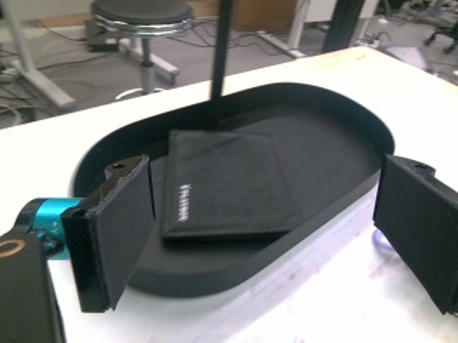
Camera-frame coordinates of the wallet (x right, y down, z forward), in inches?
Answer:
[-0.3, 0.4, 9.6]
